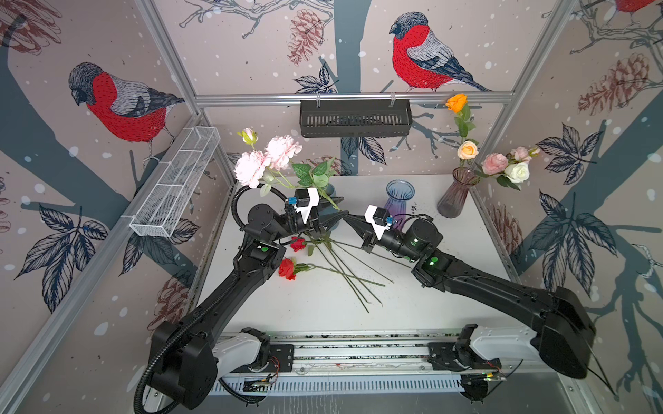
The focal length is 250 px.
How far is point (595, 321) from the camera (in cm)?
66.0
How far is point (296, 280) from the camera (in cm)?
91.0
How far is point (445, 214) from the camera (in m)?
1.076
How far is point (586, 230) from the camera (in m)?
0.676
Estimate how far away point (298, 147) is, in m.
0.523
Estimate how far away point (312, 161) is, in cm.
122.9
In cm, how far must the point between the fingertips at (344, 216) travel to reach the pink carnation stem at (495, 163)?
55.6
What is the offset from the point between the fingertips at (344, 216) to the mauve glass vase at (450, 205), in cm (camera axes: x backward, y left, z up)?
-40.8, -45.6, 2.0
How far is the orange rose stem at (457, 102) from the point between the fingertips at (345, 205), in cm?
61.4
